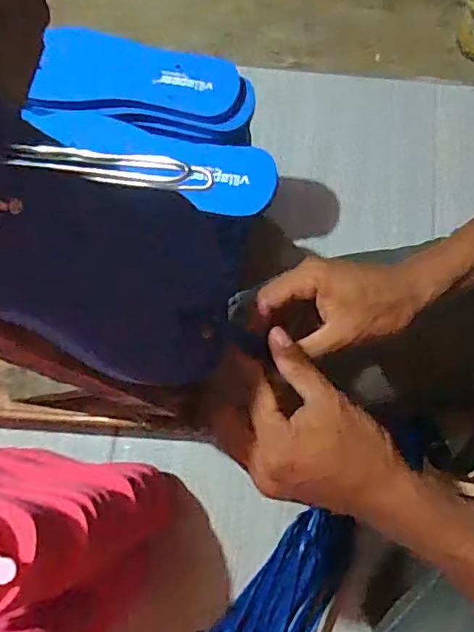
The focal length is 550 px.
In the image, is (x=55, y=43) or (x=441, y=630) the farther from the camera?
(x=55, y=43)

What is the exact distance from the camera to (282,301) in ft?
1.122

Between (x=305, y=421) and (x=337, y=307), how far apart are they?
75mm

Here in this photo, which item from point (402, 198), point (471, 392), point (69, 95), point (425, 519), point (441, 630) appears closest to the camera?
point (425, 519)

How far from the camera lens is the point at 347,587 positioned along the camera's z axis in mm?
651

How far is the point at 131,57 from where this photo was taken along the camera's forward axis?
1.879ft

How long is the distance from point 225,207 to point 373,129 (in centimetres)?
39.4

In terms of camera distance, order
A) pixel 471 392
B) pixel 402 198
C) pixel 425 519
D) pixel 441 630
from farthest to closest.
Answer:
pixel 402 198 > pixel 471 392 > pixel 441 630 > pixel 425 519

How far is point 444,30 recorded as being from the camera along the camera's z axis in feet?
3.152

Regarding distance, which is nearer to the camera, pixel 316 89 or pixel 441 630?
pixel 441 630

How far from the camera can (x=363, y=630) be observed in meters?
0.670

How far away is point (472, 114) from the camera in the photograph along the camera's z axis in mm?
782

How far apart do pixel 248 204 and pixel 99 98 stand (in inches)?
7.60

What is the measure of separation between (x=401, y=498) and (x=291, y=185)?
55.9cm

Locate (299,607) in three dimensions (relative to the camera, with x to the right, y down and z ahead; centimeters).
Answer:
(7.1, 30.3, 61.4)

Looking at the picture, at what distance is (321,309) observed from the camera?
34.9cm

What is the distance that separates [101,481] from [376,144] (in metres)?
0.571

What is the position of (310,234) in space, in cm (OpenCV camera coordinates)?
(10.7, -11.8, 77.1)

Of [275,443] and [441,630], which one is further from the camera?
[441,630]

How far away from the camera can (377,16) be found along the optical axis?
982 millimetres

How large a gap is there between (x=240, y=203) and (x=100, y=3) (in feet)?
2.519

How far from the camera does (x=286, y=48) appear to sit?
99.9 centimetres

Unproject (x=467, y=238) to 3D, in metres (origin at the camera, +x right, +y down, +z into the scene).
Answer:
(0.160, -0.054, 0.360)
